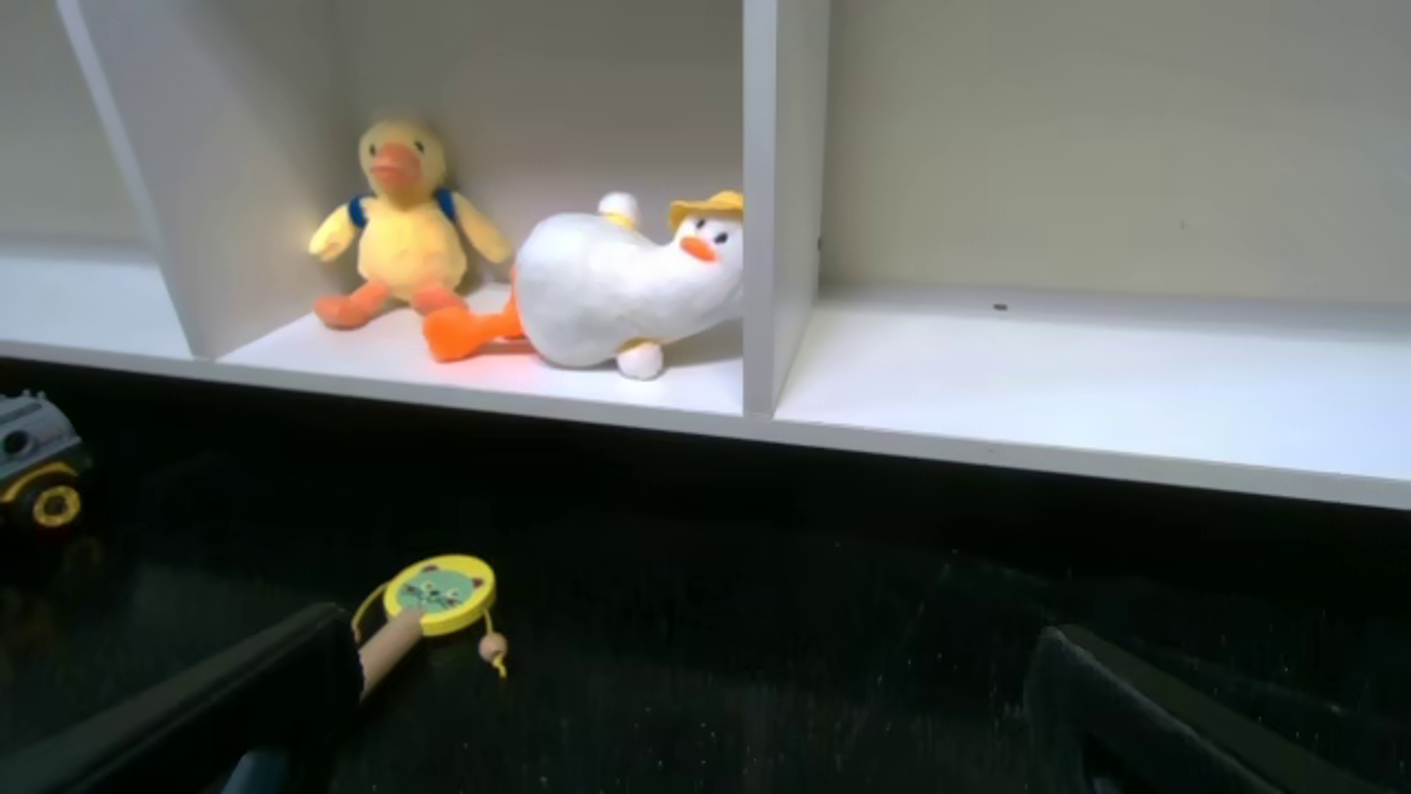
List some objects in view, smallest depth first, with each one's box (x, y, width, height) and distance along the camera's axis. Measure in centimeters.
- white shelf: [776, 291, 635, 216]; 32.6 cm
- yellow rattle drum: [353, 556, 154, 143]; 33.2 cm
- white duck plush toy: [423, 192, 322, 187]; 34.1 cm
- white shelf: [218, 285, 525, 138]; 36.2 cm
- yellow duck plush toy: [309, 121, 202, 208]; 44.1 cm
- white shelf: [0, 254, 192, 112]; 47.4 cm

